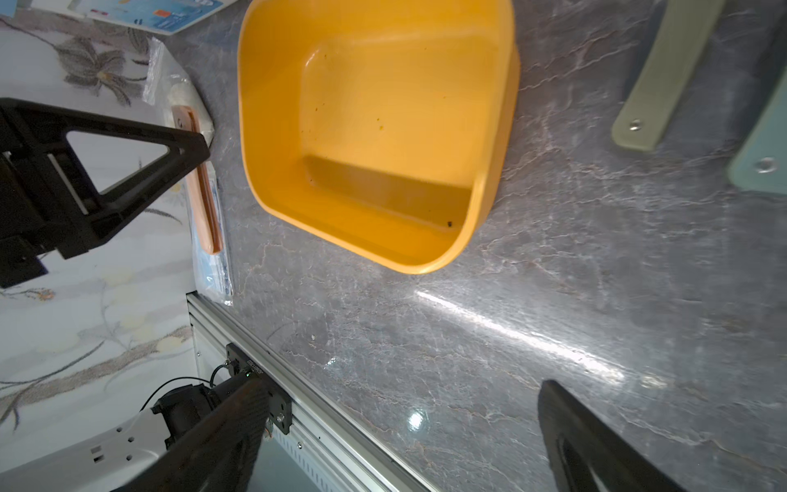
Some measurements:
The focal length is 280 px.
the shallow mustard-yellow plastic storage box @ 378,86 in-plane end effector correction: left by 2.0 centimeters and up by 9.1 centimeters
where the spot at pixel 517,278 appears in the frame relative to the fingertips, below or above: above
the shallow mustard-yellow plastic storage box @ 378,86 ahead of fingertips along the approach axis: 20.6 centimeters
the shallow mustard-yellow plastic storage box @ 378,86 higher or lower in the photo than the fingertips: higher
